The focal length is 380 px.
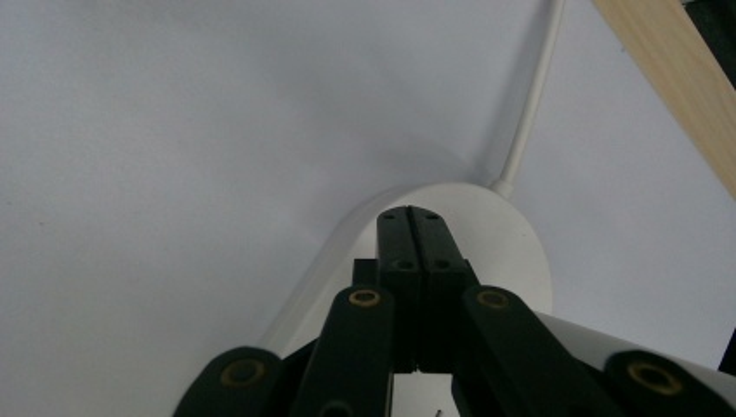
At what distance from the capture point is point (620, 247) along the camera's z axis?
0.705 feet

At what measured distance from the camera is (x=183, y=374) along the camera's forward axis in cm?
13.6

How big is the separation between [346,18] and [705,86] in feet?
0.805

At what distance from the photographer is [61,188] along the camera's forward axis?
0.123 m

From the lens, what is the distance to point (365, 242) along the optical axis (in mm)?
128

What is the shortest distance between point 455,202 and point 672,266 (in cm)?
18.3

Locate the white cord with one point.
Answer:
(530, 112)

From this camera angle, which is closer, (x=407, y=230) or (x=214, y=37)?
(x=407, y=230)

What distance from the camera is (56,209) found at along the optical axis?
0.122m

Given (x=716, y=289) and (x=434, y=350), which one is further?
(x=716, y=289)

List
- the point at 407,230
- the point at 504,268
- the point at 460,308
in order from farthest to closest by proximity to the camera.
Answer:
the point at 504,268 > the point at 407,230 > the point at 460,308

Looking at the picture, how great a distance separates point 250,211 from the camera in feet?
0.471

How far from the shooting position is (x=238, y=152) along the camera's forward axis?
0.466ft

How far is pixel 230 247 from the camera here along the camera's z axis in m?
0.141

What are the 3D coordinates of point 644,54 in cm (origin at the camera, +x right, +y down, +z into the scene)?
(16.5, -9.1, 22.3)

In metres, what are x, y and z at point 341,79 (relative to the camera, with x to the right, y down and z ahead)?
(-0.011, -0.053, 0.156)

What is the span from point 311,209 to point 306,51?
0.208ft

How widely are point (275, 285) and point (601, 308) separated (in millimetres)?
181
